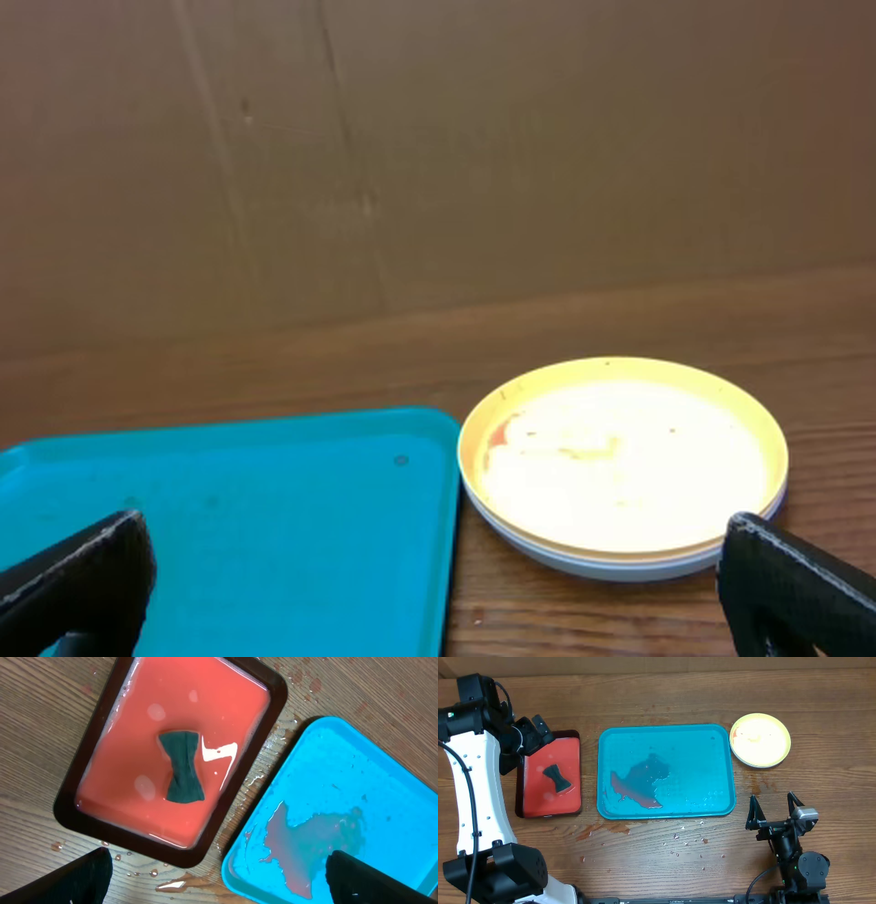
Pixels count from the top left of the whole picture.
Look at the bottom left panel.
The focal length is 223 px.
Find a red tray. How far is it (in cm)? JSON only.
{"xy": [81, 760], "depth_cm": 25.4}
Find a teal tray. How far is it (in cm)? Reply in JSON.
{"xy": [383, 760], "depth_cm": 34.7}
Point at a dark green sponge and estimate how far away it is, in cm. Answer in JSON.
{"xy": [183, 766], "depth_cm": 27.1}
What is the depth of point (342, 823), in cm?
36.8
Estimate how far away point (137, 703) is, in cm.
27.0
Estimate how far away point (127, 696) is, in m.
0.27
